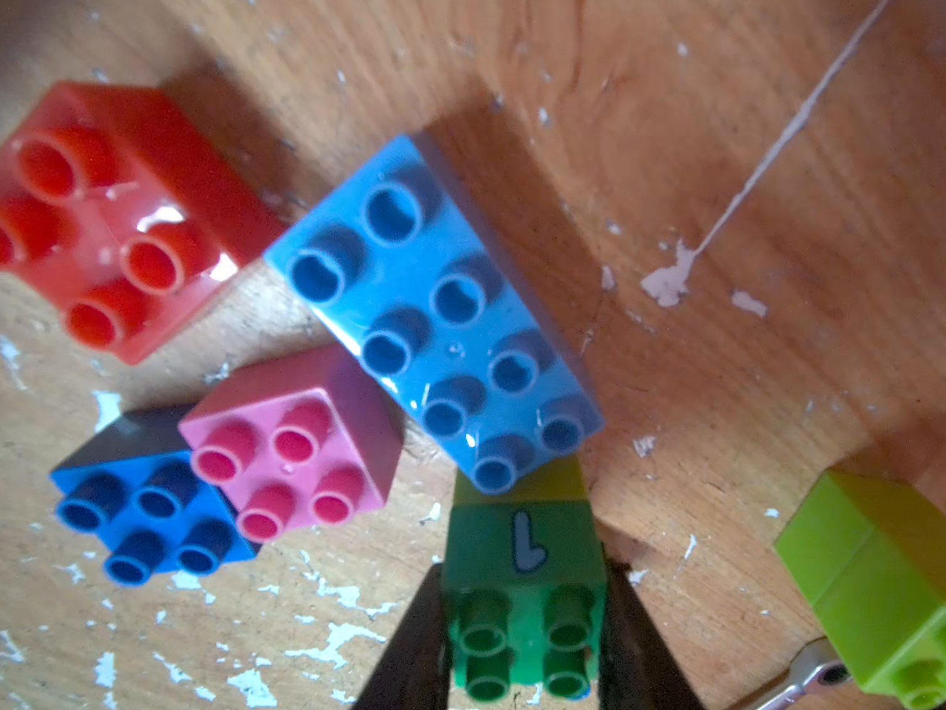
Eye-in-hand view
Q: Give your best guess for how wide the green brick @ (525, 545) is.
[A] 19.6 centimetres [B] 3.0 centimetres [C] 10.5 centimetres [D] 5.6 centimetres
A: B
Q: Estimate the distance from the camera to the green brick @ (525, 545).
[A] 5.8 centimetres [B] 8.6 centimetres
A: B
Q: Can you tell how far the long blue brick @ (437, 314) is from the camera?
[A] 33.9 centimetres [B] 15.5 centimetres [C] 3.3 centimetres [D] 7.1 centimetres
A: D
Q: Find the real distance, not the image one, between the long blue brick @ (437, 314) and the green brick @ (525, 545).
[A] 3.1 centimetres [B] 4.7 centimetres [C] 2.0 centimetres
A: B
